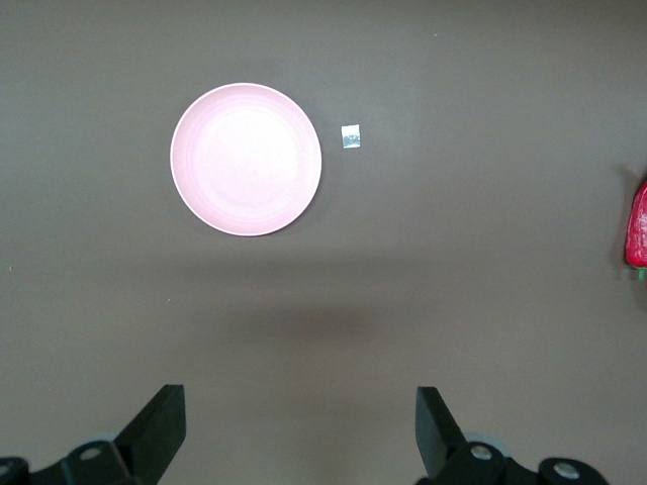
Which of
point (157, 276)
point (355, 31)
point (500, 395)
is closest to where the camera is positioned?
point (355, 31)

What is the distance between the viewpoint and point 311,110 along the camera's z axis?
1.751 feet

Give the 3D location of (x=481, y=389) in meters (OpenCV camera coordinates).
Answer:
(0.242, 0.223, 0.609)

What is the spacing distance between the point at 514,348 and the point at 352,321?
0.255 m

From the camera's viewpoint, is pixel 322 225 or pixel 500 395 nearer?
pixel 322 225

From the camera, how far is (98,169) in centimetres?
53.6

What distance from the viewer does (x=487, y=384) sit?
608 mm

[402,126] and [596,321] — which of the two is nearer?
[402,126]

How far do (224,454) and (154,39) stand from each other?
611mm

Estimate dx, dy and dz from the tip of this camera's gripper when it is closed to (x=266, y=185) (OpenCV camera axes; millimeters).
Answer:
(-73, -148, 379)

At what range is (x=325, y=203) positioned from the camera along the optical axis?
21.85 inches

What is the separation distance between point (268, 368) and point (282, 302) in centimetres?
10.6

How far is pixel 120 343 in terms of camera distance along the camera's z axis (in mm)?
577

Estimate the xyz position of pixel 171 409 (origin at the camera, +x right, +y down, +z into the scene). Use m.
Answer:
(-0.055, 0.058, 0.138)

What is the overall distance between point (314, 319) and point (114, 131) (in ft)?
1.254

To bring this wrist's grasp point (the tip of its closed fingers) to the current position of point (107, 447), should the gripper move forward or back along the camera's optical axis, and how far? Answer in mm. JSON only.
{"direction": "back", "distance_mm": 57}

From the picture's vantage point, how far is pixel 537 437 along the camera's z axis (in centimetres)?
62.6

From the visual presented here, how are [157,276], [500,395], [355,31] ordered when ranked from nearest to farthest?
[355,31] < [157,276] < [500,395]

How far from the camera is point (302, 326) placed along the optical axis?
22.92 inches

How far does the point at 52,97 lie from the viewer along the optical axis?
20.45 inches

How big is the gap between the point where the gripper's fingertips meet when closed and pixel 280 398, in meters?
0.471

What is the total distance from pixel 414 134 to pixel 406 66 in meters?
0.092

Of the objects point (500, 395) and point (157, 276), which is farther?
point (500, 395)

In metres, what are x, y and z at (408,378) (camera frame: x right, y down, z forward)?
(0.127, 0.202, 0.602)

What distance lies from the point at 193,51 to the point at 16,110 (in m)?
0.251

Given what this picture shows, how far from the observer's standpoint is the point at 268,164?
0.538m

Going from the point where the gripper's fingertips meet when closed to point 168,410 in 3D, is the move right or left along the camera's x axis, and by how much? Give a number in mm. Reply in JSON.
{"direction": "left", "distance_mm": 45}
